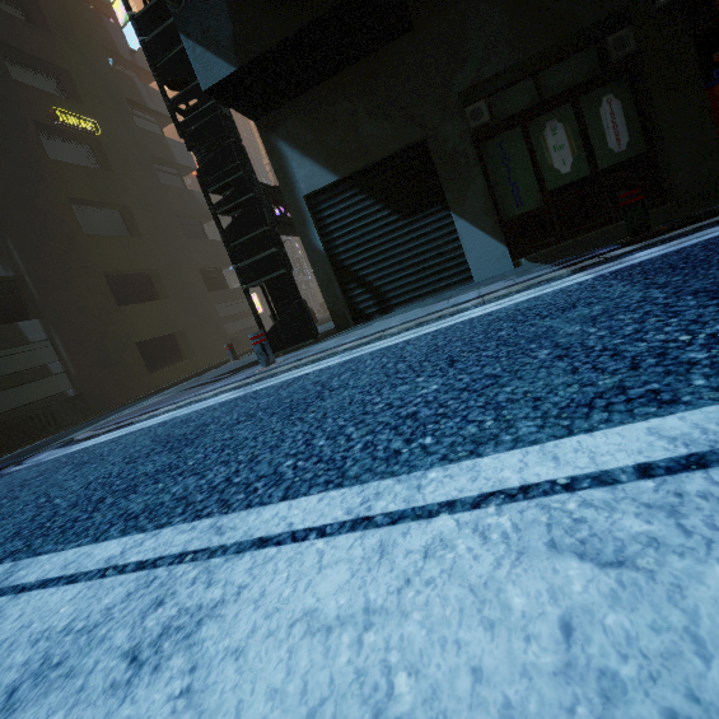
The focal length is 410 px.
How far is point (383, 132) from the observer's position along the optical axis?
664cm

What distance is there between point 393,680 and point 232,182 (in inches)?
321

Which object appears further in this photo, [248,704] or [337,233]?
[337,233]

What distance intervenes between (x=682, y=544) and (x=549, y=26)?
7.49 metres

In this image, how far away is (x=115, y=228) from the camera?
18.0 meters

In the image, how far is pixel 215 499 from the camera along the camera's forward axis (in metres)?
1.73

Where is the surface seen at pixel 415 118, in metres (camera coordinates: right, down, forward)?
(0.90, -3.88, 6.47)

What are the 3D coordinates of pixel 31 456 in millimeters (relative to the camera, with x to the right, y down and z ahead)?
(-5857, 1716, 7302)

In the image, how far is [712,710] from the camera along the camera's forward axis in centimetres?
50

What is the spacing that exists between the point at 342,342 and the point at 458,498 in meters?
4.46

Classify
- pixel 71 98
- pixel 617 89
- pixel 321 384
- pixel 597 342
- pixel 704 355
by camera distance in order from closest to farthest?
pixel 704 355, pixel 597 342, pixel 321 384, pixel 617 89, pixel 71 98

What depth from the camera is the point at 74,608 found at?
1275 millimetres

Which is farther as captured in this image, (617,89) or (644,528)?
(617,89)

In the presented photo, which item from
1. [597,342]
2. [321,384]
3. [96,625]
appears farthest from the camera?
[321,384]

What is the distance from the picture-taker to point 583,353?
5.77 ft

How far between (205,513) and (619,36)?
7.74m

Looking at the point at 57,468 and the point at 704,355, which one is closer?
the point at 704,355

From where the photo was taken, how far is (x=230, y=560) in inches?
47.2

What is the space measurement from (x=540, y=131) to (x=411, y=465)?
22.9 ft

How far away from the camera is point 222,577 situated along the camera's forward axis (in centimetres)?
113

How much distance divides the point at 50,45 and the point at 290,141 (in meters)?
18.1

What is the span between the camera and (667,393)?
118 centimetres

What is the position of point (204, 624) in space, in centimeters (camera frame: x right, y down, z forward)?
(-36, 62, 97)
